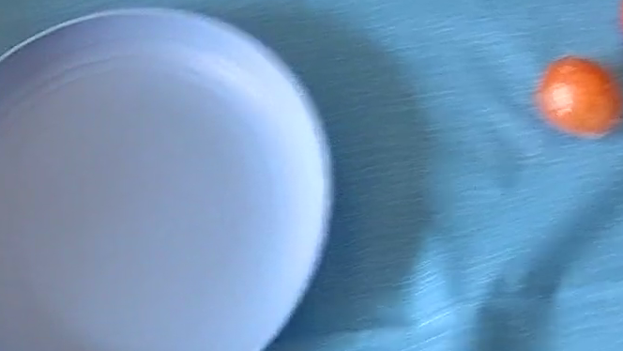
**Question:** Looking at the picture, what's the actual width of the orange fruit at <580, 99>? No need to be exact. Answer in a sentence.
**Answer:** The breadth of the orange fruit at <580, 99> is about 4 cm.

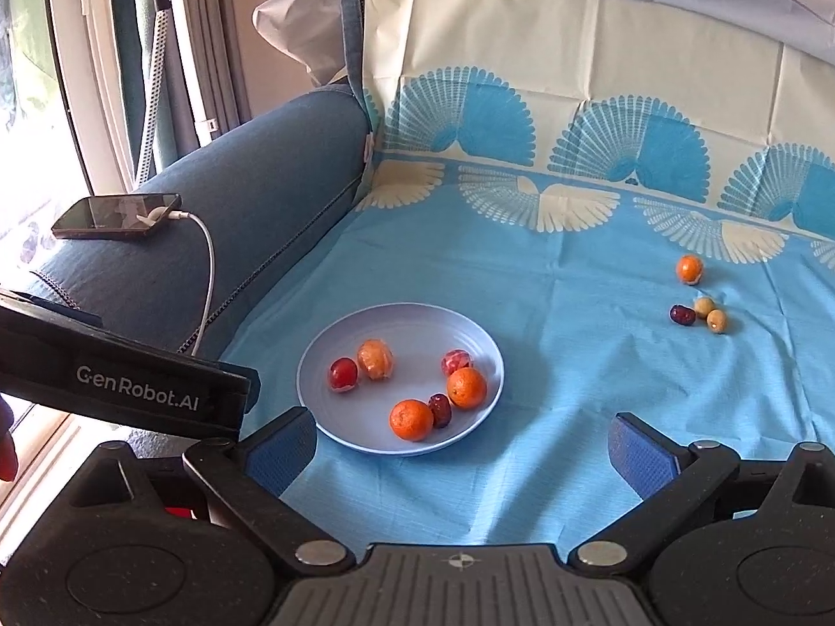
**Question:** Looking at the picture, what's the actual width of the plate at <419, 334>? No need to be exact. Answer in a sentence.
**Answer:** The breadth of the plate at <419, 334> is about 20 cm.

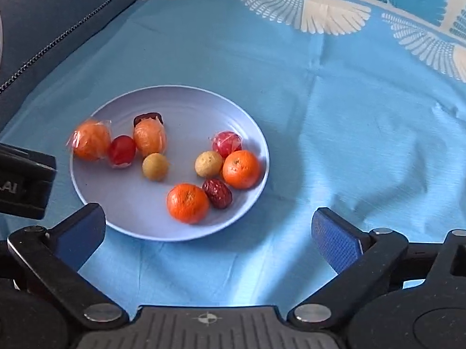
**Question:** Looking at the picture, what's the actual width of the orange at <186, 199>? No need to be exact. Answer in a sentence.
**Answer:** The breadth of the orange at <186, 199> is about 4 cm.

